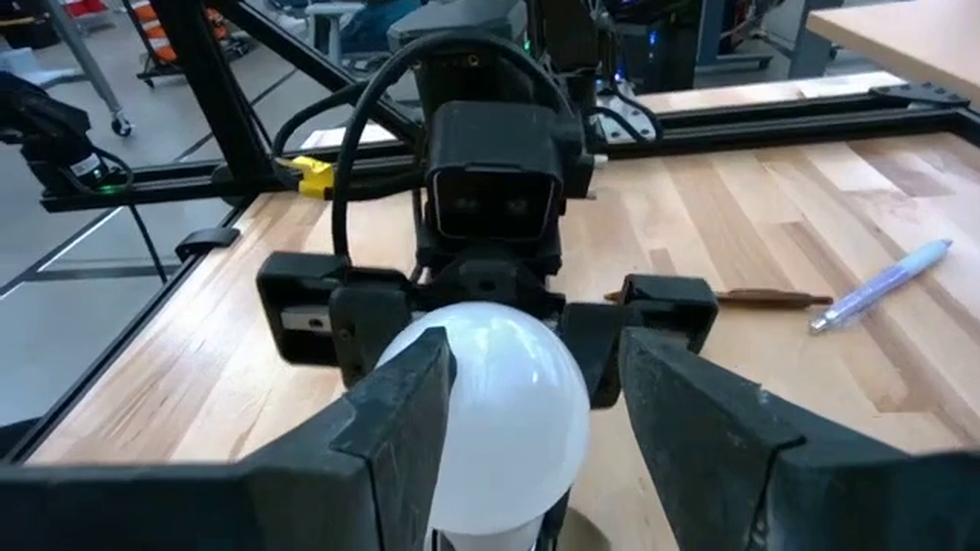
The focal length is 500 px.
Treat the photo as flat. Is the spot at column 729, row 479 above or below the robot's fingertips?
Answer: The spot at column 729, row 479 appears below the robot's fingertips in the photo.
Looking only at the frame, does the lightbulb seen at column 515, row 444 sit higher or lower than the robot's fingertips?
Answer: The lightbulb seen at column 515, row 444 is lower in the frame.
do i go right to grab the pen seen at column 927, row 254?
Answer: Yes
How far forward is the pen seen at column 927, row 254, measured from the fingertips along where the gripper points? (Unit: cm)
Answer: Something like 21.7 cm.
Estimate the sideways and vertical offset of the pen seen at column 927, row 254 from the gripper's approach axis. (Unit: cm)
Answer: It's 27.7 cm to the right and 4.7 cm down.
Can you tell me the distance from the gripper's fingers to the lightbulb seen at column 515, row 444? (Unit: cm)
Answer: 2.1 cm.
